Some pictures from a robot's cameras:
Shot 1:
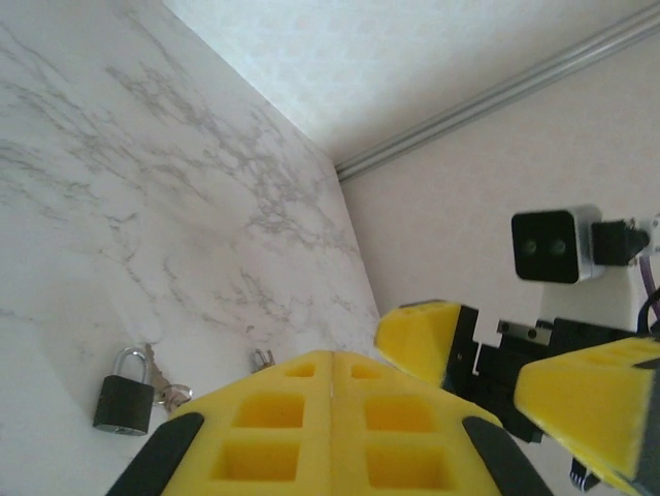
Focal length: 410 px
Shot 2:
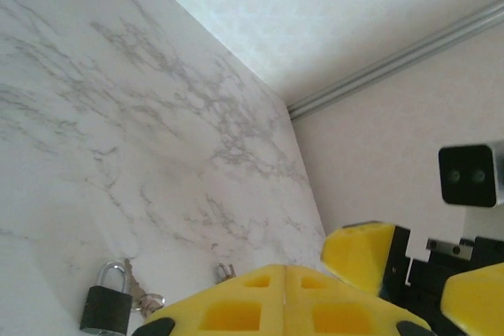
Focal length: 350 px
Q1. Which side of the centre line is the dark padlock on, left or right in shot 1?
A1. Left

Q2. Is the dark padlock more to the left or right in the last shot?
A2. Left

